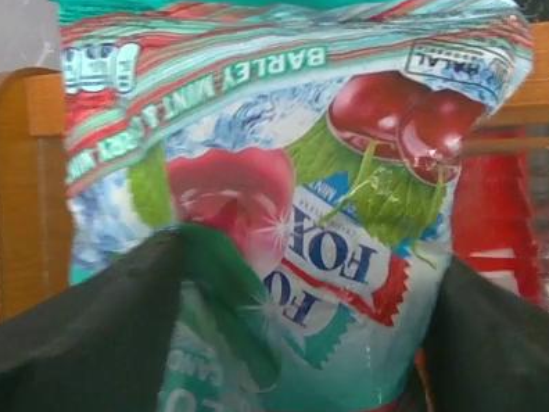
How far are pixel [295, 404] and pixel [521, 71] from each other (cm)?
8.1 cm
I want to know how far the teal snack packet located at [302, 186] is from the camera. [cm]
12.0 cm
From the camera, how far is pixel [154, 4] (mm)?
145 mm
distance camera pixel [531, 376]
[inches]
2.9 in
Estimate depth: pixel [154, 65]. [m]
0.137 m
